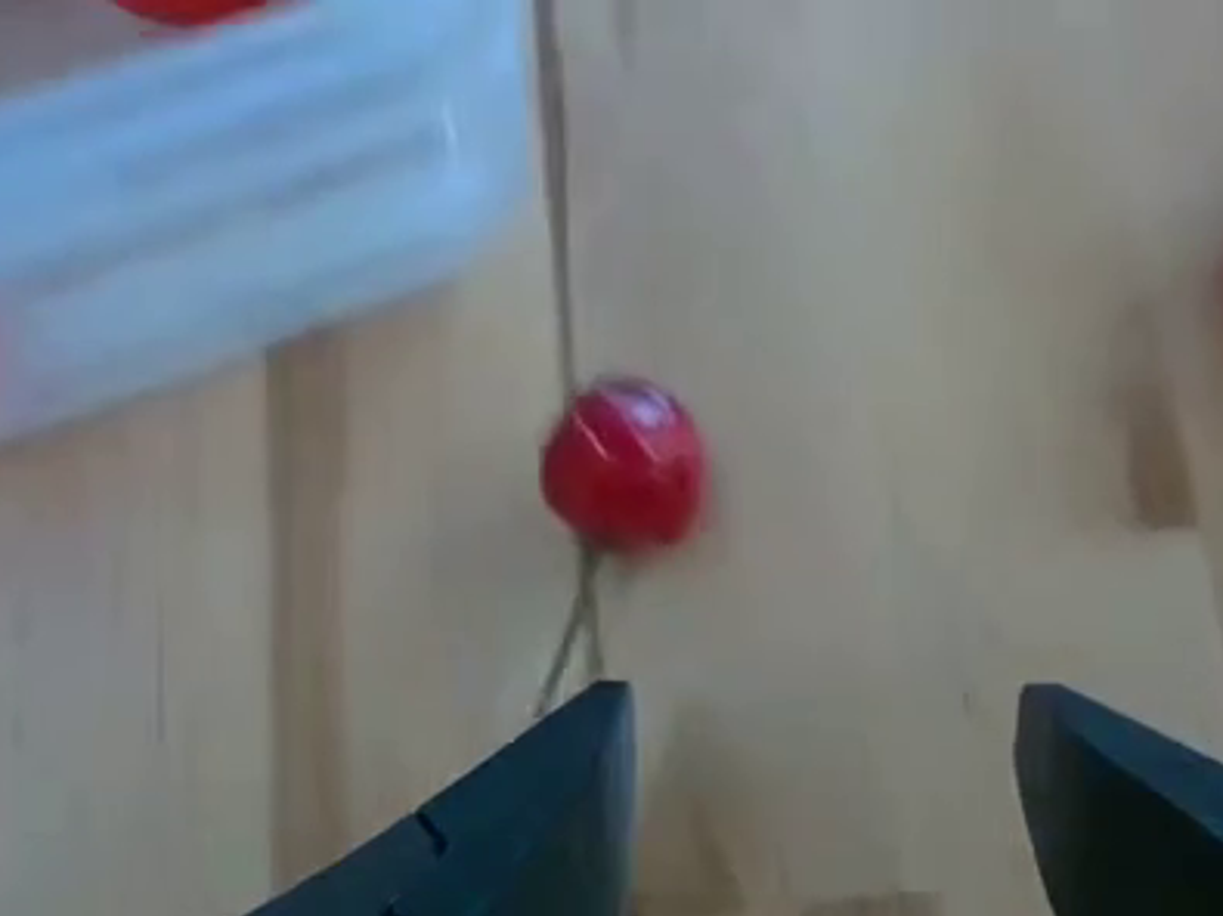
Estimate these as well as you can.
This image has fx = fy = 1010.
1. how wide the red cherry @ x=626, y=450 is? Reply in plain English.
It's about 2.1 centimeters across.
